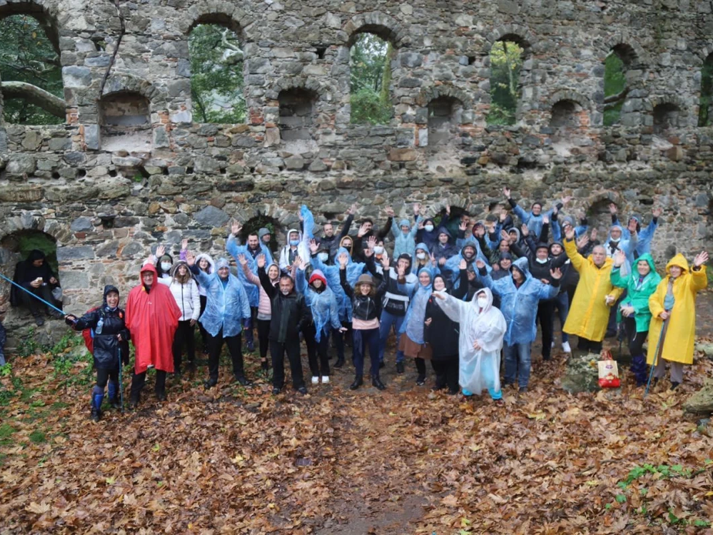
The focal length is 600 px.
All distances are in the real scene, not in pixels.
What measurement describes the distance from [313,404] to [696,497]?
4.55 m

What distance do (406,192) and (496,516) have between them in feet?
25.2

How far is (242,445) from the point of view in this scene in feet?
22.3

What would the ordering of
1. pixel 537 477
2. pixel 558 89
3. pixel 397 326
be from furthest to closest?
pixel 558 89 > pixel 397 326 > pixel 537 477

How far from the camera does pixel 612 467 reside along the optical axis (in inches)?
213

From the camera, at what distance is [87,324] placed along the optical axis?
7.25 metres

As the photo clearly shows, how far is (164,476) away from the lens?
621cm

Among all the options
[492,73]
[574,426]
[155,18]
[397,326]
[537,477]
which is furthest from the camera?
[492,73]

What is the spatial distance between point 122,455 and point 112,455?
119mm

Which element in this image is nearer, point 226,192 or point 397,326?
point 397,326

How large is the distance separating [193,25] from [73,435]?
281 inches

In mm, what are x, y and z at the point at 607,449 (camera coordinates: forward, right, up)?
(5819, 2462, -1784)

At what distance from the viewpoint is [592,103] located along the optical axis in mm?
12900

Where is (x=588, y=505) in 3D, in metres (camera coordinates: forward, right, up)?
(4.84, 1.89, -1.94)

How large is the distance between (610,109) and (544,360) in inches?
468

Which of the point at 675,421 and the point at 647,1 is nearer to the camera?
the point at 675,421

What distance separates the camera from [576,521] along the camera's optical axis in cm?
467

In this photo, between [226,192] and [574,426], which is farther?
[226,192]

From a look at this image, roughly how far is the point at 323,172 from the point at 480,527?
7.72 metres

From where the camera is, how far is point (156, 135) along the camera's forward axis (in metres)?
10.5

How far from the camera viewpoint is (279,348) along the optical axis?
7880 millimetres

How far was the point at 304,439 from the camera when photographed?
6877 millimetres

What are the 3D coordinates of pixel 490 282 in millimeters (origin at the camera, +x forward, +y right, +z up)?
(8129, 1834, -205)
